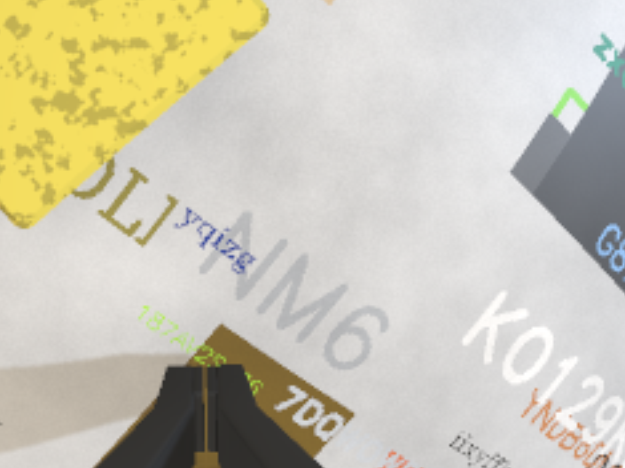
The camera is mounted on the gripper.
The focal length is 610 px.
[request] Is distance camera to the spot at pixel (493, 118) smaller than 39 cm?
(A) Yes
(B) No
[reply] A
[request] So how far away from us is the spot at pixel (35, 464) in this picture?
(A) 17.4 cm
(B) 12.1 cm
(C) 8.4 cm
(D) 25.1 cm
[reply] A
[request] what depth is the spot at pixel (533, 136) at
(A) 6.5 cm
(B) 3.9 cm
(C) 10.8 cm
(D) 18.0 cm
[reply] D
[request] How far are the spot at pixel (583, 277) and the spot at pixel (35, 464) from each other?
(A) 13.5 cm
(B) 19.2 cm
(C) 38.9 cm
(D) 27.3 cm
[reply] B
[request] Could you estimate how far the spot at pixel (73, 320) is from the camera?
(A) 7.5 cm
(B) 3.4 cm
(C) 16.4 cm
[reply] C
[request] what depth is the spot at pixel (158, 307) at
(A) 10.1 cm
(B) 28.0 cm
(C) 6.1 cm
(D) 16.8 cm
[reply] D
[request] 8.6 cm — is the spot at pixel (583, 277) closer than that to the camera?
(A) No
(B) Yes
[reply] A
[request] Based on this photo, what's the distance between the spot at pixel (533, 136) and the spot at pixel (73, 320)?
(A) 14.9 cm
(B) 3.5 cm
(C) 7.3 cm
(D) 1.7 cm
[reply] A
